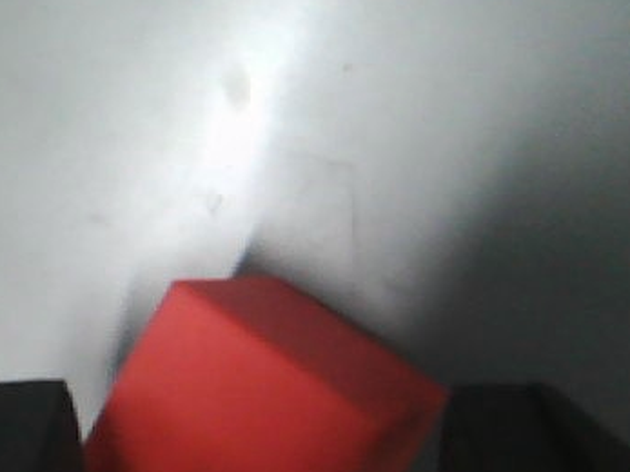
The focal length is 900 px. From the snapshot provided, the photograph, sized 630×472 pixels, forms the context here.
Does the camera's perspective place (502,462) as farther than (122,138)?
No

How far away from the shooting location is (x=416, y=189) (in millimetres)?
149

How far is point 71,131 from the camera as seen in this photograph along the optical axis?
15.6 centimetres

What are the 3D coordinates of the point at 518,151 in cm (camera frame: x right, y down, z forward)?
(3.3, -1.4, 14.7)

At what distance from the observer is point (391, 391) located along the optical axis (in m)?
0.13

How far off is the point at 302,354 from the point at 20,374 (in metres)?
0.07

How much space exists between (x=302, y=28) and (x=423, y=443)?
7.3cm

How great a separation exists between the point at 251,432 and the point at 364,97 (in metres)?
0.06

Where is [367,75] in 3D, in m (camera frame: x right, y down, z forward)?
(0.009, -0.026, 0.148)

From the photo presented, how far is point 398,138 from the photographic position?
149mm

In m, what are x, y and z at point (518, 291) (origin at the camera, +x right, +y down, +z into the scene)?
(0.033, 0.009, 0.149)

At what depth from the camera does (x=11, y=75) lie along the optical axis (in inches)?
6.12

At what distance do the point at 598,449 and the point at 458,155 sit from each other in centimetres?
6.3

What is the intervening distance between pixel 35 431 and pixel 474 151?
8.3cm

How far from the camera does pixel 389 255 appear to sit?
0.496ft

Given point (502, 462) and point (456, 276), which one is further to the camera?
point (456, 276)

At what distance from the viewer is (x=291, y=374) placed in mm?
113

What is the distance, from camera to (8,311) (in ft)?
0.53

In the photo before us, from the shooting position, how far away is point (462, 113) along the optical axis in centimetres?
14.7
